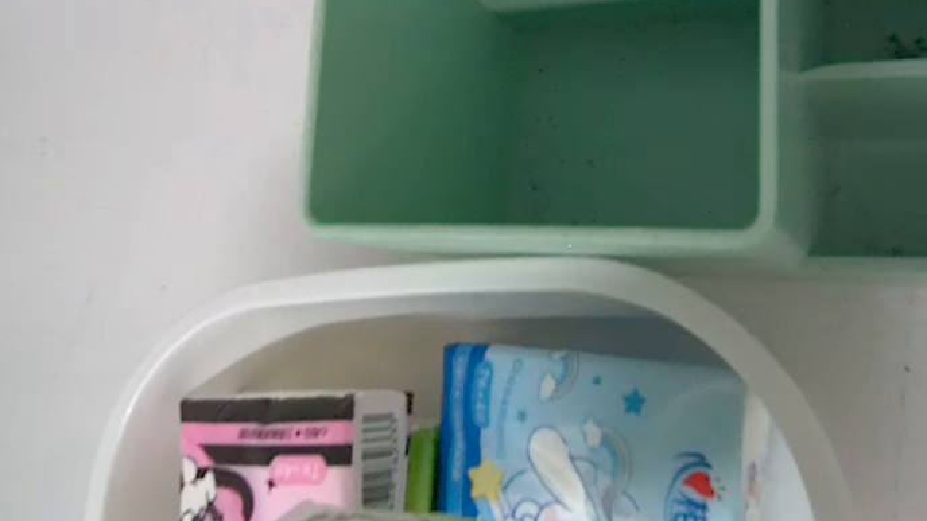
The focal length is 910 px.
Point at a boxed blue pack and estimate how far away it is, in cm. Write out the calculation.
Pixel: (598, 454)
Opposite edges: (440, 482), (745, 516)
Size in pixels = √((745 - 440)² + (516 - 482)²) = 307 px
Actual size ≈ 6.8 cm
Depth = focal length · actual size / size in pixels = 910 · 6.8 / 307 = 20.2 cm
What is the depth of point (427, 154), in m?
0.202
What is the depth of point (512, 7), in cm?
22.3
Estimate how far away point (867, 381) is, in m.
0.201
